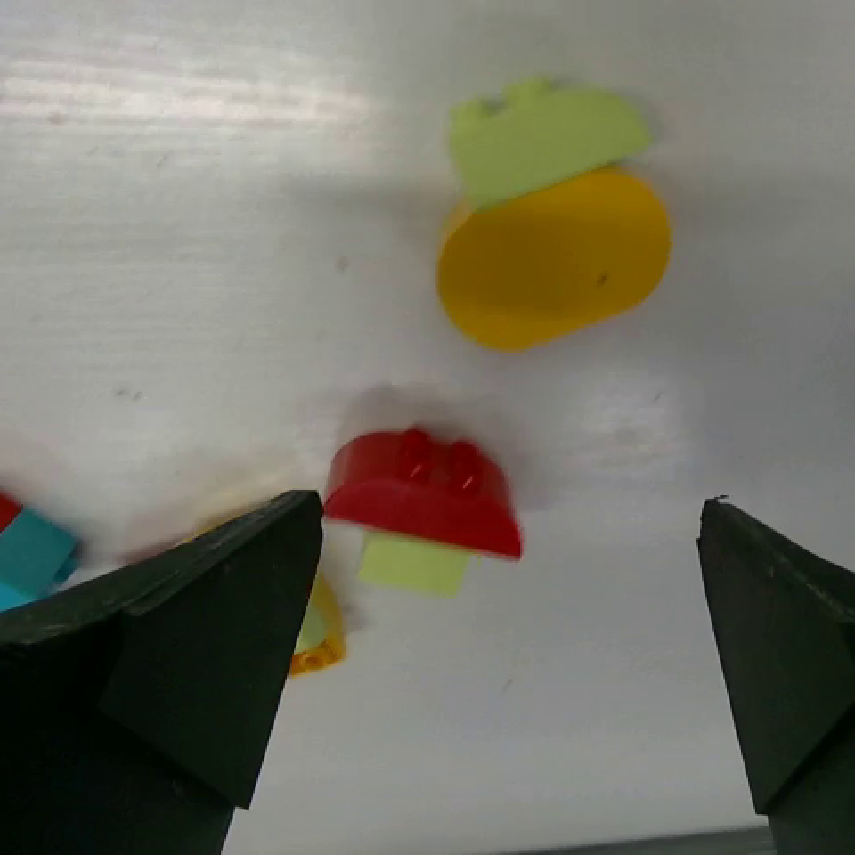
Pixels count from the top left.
Input: how much further does the gripper need to advance to be level with the lime green studded brick at (547, 132)
In millimetres, please.
Output: About 81 mm along the axis.
Input: Measure the sideways offset of the lime green studded brick at (547, 132) from the jaws. In millimetres, please.
Output: 9 mm right, more or less.
